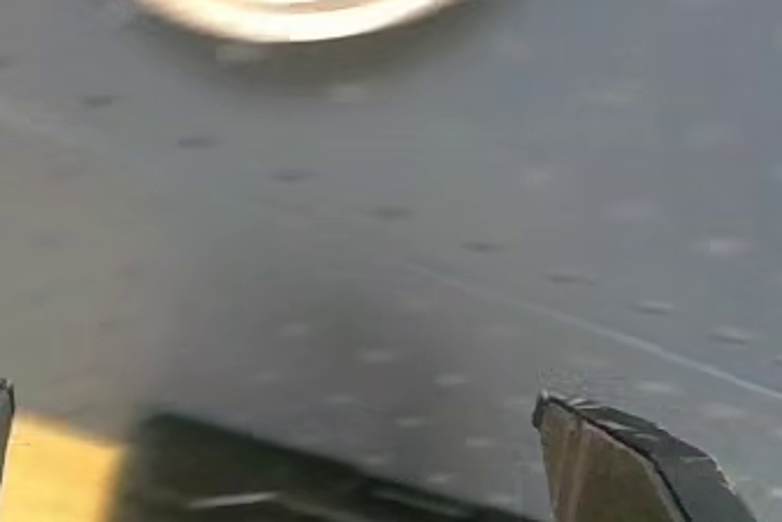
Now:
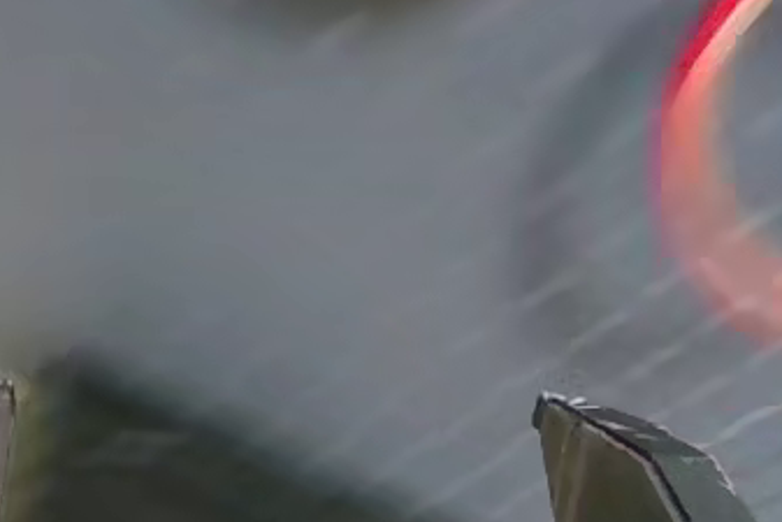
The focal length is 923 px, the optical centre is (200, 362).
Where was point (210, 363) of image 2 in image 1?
[296, 411]
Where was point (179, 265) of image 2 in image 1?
[244, 327]
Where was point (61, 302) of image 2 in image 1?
[139, 369]
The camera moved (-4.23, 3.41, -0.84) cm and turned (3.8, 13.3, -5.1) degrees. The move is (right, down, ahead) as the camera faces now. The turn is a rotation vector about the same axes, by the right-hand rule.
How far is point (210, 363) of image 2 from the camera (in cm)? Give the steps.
Match in image 1: (296, 411)
Lens distortion: small
With the camera's turn undone = (296, 411) rotated by (-3.8, -13.3, 5.1) degrees = (73, 472)
Shift in x = 73 - 210 = -137 px
Pixels from centre = 73 - 200 = -127 px
Depth = (focal length * move right - pixels from centre * move ahead) / shift = (923 * (-4.23) - (-127) * (-0.84)) / (-137) = (-3904.29 - 106.68) / (-137) = -4010.97 / (-137) = 29.3 cm
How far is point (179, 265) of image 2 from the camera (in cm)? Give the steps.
Match in image 1: (244, 327)
Lens distortion: small
With the camera's turn undone = (244, 327) rotated by (-3.8, -13.3, 5.1) degrees = (28, 383)
Shift in x = 28 - 179 = -151 px
Pixels from centre = 28 - 200 = -172 px
Depth = (focal length * move right - pixels from centre * move ahead) / shift = (923 * (-4.23) - (-172) * (-0.84)) / (-151) = (-3904.29 - 144.48) / (-151) = -4048.77 / (-151) = 26.8 cm
